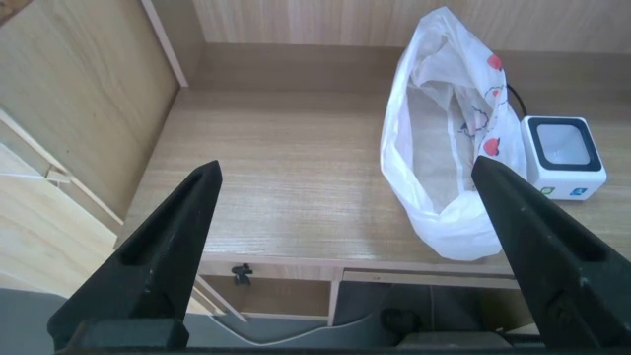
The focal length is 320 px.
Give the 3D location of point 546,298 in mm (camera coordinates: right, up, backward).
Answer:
(62, -30, -86)

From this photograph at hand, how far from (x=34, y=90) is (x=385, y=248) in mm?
386

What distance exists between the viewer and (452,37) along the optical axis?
1.438 ft

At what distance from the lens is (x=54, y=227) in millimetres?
438

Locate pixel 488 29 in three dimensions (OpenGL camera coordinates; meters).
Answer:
(0.303, 0.269, -0.557)

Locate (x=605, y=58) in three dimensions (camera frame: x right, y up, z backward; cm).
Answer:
(53.0, 22.9, -58.5)

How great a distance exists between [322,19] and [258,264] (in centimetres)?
41.8

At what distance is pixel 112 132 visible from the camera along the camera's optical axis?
0.405m

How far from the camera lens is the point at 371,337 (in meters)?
0.900

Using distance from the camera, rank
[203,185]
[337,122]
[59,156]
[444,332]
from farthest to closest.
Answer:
[444,332] → [337,122] → [59,156] → [203,185]

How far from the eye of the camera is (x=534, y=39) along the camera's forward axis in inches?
22.50

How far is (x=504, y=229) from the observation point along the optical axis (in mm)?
107

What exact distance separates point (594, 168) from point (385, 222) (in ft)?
0.847

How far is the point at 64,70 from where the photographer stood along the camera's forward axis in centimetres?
32.9

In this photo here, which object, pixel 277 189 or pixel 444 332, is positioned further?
pixel 444 332

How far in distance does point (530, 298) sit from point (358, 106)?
450 millimetres

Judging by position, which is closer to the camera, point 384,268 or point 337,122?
point 384,268

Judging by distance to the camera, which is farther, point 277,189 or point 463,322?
point 463,322

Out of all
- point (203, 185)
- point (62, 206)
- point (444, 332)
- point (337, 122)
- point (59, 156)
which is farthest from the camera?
point (444, 332)

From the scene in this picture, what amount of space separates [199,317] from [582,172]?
919 mm

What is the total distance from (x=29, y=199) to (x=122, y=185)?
9.5 centimetres

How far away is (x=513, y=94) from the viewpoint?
1.746 feet

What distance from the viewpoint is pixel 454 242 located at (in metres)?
0.341
